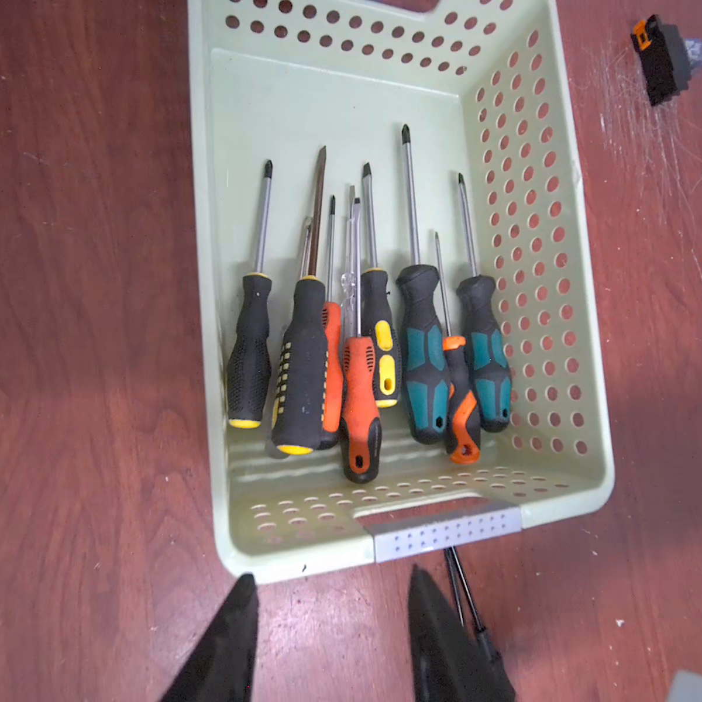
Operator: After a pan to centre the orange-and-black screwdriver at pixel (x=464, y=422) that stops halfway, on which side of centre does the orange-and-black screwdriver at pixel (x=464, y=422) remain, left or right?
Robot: right
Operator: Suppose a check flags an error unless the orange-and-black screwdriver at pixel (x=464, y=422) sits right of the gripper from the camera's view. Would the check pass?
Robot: yes
